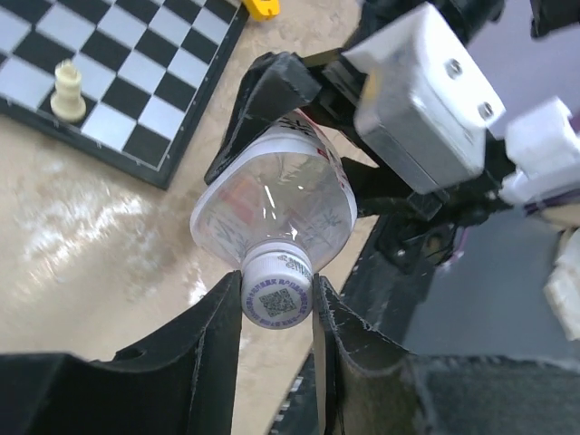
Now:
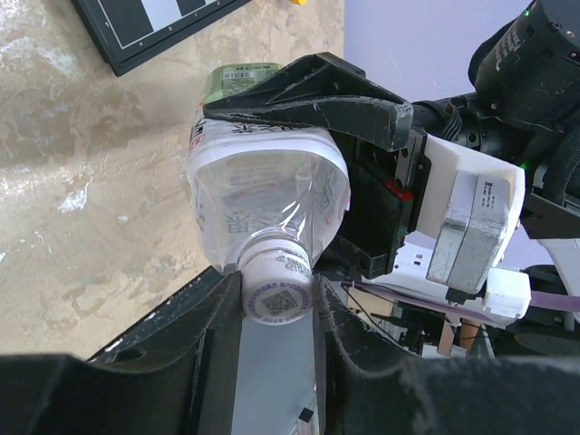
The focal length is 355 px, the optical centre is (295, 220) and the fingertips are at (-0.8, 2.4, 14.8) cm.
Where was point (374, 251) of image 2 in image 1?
[404, 192]
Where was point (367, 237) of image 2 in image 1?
[397, 182]
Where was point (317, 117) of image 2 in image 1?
[259, 122]
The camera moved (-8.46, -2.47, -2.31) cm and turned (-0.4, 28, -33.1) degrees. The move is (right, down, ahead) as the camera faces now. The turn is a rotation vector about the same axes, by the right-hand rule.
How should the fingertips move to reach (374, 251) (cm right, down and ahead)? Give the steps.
Same point in image 1: (404, 192)
Lens distortion: small
Corrected for the turn = (404, 192) rotated by (0.4, -28, 33.1) degrees = (234, 204)
Parallax in x = 234 - 374 = -140 px
Pixels from centre = 234 - 295 = -61 px
Depth = (focal length * move right - pixels from centre * move ahead) / parallax = (355 * (-8.46) - (-61) * (-2.31)) / (-140) = (-3003.3 - 140.91) / (-140) = -3144.21 / (-140) = 22.5 cm
Right of the camera = (x - centre x) * depth / focal length = (374 - 295) * 22.5 / 355 = 5.0 cm
Down from the camera = (y - centre y) * depth / focal length = (251 - 220) * 22.5 / 355 = 2.0 cm
From the fingertips = (right, down, depth) - fingertips = (5.0, 2.0, 22.5) - (-0.8, 2.4, 14.8) = (5.8, -0.4, 7.7) cm
Would closing now pinch that exact spot? no
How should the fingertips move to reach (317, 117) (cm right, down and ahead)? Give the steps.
Same point in image 1: (259, 122)
Lens distortion: small
Corrected for the turn = (259, 122) rotated by (0.4, -28, 33.1) degrees = (145, 47)
Parallax in x = 145 - 317 = -172 px
Pixels from centre = 145 - 295 = -150 px
Depth = (focal length * move right - pixels from centre * move ahead) / parallax = (355 * (-8.46) - (-150) * (-2.31)) / (-172) = (-3003.3 - 346.5) / (-172) = -3349.8 / (-172) = 19.5 cm
Right of the camera = (x - centre x) * depth / focal length = (317 - 295) * 19.5 / 355 = 1.2 cm
Down from the camera = (y - centre y) * depth / focal length = (117 - 220) * 19.5 / 355 = -5.7 cm
From the fingertips = (right, down, depth) - fingertips = (1.2, -5.7, 19.5) - (-0.8, 2.4, 14.8) = (2.0, -8.1, 4.7) cm
Would closing now pinch that exact spot? no
